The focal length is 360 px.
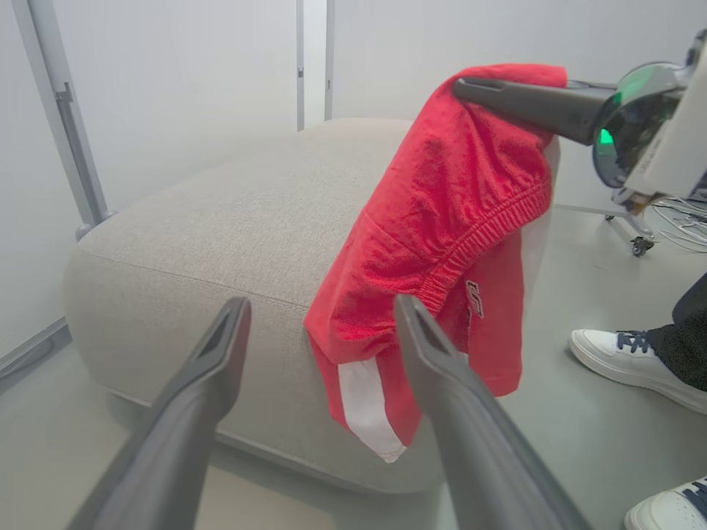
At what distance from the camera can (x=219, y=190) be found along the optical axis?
536 millimetres

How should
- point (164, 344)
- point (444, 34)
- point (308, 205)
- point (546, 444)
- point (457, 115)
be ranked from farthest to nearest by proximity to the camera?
point (444, 34) → point (546, 444) → point (308, 205) → point (164, 344) → point (457, 115)

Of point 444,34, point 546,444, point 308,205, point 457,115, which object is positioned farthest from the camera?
point 444,34

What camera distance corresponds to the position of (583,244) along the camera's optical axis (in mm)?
1274

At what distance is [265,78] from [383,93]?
0.45 metres

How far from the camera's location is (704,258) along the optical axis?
1.23 m

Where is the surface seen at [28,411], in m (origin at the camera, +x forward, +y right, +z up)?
(0.580, -0.588, -0.266)

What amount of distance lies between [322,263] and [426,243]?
0.578 feet

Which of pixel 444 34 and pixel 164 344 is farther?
pixel 444 34

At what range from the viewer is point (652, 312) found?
0.94m

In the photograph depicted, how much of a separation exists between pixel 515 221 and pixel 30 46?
2.631 ft

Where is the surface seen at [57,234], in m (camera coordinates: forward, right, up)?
(0.655, -0.581, 0.062)

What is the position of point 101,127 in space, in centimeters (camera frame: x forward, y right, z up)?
(71.3, -52.4, 28.9)

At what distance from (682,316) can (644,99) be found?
2.146ft

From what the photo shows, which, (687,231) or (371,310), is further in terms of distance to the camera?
(687,231)

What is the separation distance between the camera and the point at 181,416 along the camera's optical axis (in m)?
0.06

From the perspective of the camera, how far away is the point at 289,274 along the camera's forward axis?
0.38 m

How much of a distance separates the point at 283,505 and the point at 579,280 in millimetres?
994

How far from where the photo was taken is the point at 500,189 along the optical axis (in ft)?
0.68

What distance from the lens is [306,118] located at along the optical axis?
5.124 ft

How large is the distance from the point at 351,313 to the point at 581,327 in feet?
2.77

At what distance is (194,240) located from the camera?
0.42 metres

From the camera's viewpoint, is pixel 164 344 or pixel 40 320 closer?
pixel 164 344
